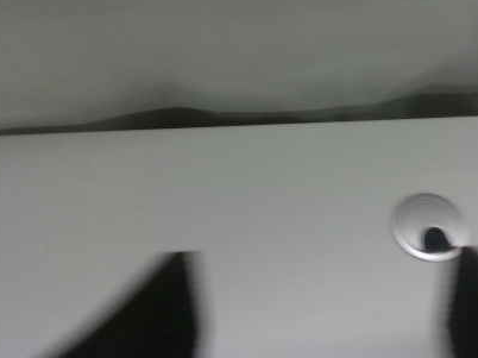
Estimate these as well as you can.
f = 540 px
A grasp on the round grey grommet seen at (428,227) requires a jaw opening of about 6 cm.
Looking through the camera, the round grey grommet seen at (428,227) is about 41 cm away.
